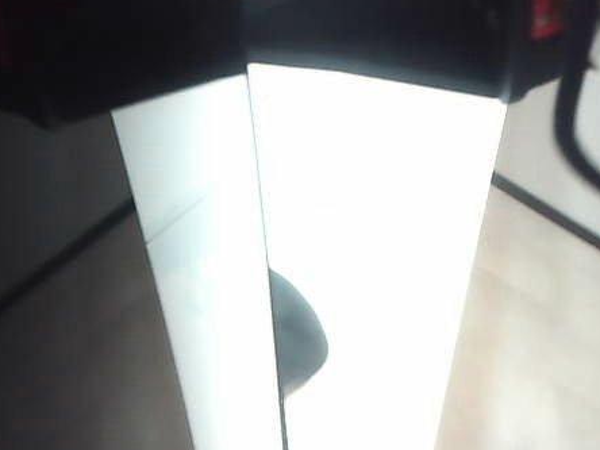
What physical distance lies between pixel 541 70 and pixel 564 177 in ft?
7.191

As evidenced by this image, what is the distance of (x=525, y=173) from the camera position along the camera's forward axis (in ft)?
7.230

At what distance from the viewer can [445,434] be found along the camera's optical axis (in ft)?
4.347

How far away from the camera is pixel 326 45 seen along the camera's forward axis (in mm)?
153

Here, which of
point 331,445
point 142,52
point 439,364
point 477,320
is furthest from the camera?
point 477,320

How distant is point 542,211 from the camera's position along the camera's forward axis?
2250 millimetres

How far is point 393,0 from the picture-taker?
0.488ft

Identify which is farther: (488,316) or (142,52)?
(488,316)

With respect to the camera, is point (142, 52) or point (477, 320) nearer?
point (142, 52)

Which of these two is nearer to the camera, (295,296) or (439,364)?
(295,296)

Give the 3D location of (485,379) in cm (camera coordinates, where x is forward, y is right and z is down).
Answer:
(150.4, 45.9, 38.1)

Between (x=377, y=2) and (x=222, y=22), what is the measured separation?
0.123 feet

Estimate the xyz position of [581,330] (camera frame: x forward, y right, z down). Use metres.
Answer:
(1.835, 0.846, 0.317)

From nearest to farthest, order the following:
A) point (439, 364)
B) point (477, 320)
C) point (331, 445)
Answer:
point (331, 445) → point (439, 364) → point (477, 320)

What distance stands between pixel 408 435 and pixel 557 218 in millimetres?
2068

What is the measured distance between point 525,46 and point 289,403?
0.253 meters

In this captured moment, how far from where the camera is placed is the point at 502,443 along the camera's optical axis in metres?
1.379

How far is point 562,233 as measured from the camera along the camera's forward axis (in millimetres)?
2214

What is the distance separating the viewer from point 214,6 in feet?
0.481

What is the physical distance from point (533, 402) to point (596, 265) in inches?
33.14

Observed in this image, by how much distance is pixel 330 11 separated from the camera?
0.492 ft

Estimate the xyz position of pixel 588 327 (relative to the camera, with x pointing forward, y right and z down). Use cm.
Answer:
(186.1, 87.9, 31.4)

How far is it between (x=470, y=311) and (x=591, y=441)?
42.6 centimetres
